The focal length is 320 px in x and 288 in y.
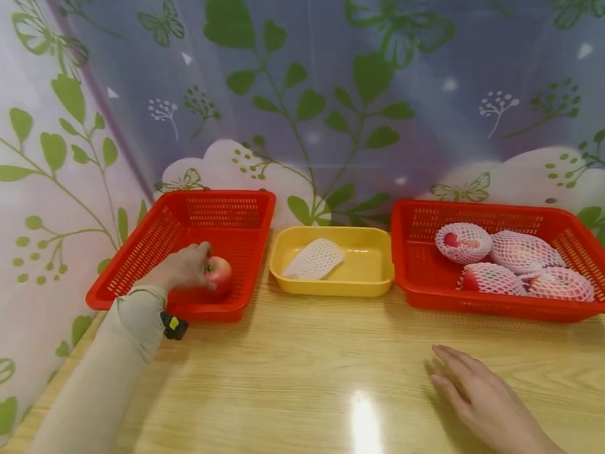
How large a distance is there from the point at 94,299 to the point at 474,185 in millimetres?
712

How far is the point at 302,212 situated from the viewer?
0.755 meters

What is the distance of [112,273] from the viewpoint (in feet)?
1.811

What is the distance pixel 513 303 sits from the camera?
494mm

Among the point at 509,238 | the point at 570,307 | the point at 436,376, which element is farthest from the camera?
the point at 509,238

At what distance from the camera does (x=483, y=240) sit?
1.924 ft

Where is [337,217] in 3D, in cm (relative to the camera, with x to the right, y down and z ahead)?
(8.3, -2.5, 74.2)

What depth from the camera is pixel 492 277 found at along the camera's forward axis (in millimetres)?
524

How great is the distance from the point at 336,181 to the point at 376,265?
212mm

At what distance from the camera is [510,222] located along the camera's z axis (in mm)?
651

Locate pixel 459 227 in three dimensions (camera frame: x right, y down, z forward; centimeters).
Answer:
(30.4, 0.2, 60.7)

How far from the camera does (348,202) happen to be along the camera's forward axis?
2.326ft

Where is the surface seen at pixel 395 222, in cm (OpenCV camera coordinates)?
(18.2, -1.1, 62.0)

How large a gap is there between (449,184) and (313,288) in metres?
0.360

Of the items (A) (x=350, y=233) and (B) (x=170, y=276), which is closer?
(B) (x=170, y=276)

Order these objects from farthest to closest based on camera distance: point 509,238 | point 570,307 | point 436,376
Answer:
point 509,238, point 570,307, point 436,376

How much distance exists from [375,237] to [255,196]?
0.930ft

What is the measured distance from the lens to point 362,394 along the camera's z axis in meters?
0.465

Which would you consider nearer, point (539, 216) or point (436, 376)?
point (436, 376)

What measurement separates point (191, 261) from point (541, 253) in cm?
60.8

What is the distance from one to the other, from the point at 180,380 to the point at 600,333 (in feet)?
2.269

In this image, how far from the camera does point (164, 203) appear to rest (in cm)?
72.4

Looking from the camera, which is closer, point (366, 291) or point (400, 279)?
point (400, 279)
